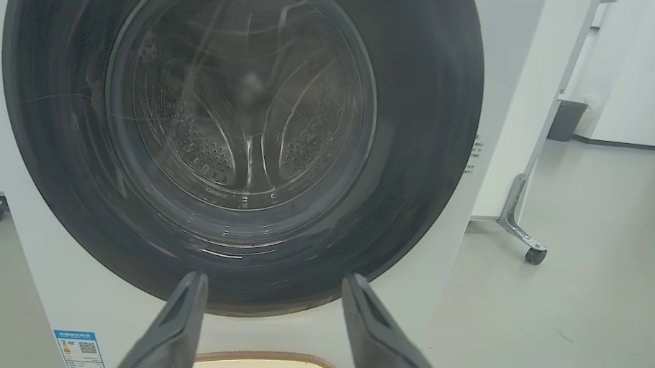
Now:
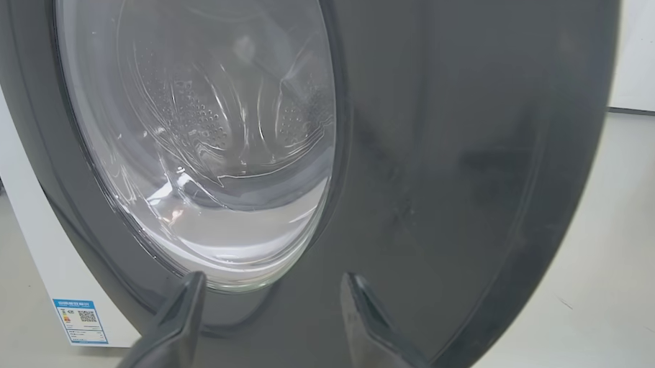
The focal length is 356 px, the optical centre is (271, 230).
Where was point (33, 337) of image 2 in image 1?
[30, 367]
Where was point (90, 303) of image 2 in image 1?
[91, 335]
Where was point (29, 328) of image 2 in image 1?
[26, 358]
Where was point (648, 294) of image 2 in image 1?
[647, 328]
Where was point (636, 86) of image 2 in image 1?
[626, 120]
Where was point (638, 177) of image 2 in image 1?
[632, 210]
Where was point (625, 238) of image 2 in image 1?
[621, 272]
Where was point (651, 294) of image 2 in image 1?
[650, 328]
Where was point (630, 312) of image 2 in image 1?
[630, 347]
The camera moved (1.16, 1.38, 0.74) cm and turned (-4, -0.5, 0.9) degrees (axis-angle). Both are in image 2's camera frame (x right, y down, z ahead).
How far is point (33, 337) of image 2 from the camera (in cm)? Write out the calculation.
In image 1: (30, 367)
Lens distortion: small
Without the rotation = (30, 367) rotated by (4, 0.5, -0.9) degrees = (42, 342)
Parallax in x = 42 − 33 = 9 px, too small to triangulate
Depth by eye ≈ 65.4 cm
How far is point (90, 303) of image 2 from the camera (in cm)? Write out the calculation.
In image 1: (91, 335)
Lens distortion: small
Without the rotation = (91, 335) rotated by (4, 0.5, -0.9) degrees = (100, 311)
Parallax in x = 100 − 90 = 10 px
Pixels from centre = 100 − 271 = -171 px
Depth = (focal length × move right − pixels from centre × move ahead) ÷ parallax = (356 × 1.16 − (-171) × 0.74) ÷ 10 = (412.96 − (-126.54)) ÷ 10 = 539.5 ÷ 10 = 54.0 cm
